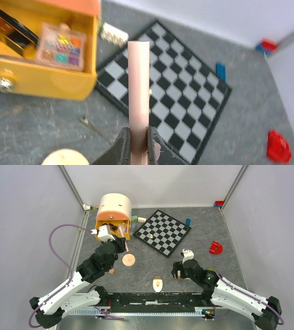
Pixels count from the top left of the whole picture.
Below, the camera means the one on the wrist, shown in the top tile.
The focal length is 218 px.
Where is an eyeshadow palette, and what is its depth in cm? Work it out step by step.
Pixel: (61, 47)
Edge pixels: (38, 42), (83, 49)
Span in the image = √((83 - 38)² + (49 - 42)²) = 46 px
Real span ≈ 6.9 cm
Distance = focal length · real span / span in the image = 218 · 6.9 / 46 = 32.7 cm
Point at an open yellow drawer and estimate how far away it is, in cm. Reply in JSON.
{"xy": [12, 77], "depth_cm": 27.9}
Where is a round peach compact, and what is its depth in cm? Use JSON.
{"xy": [62, 160], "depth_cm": 38.4}
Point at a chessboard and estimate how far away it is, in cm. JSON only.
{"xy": [178, 100], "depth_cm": 54.3}
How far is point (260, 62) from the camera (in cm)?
83.2
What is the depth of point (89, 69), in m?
0.318
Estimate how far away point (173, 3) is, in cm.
67.1
